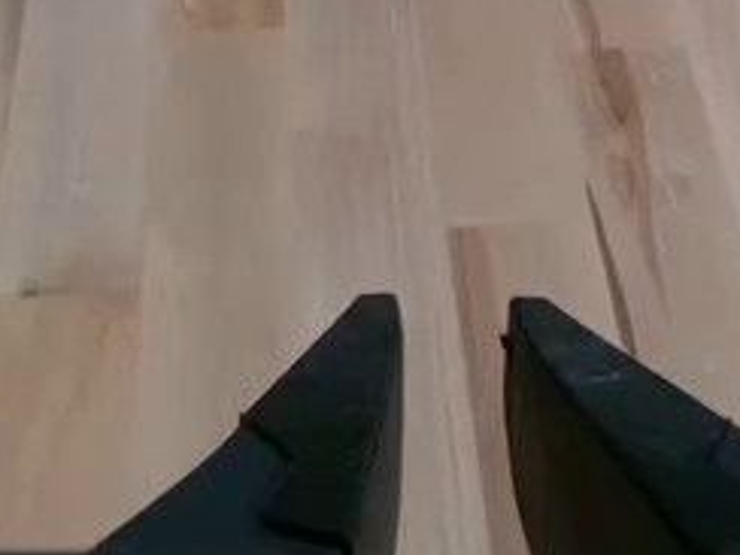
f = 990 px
Compare the depth of the point at (574, 19) and the point at (595, 316); which is closer to the camera?
Answer: The point at (595, 316)
How much further away from here is the point at (374, 271) than the point at (316, 507)? (Unit: m)
Answer: Around 0.216 m
Judge whether the point at (10, 4) lies more than 0.7 m away from the camera. Return a boolean.
Answer: False
